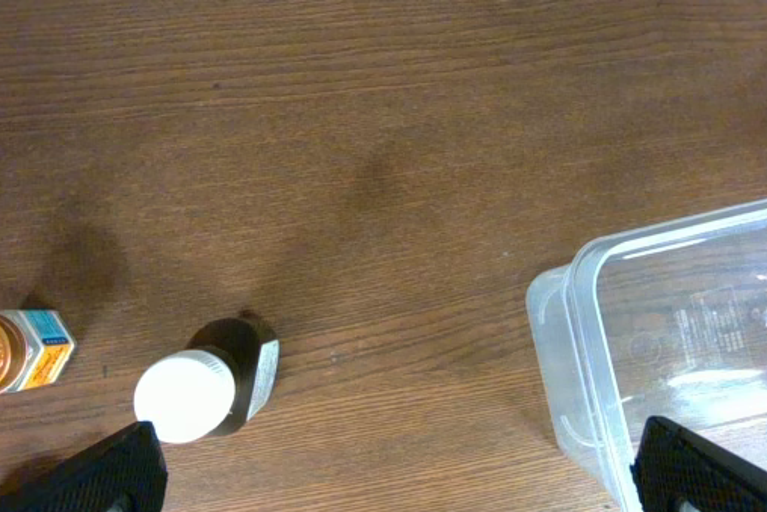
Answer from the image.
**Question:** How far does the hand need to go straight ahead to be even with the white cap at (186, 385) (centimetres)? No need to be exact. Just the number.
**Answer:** 6

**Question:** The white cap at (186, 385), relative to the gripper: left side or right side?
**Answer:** left

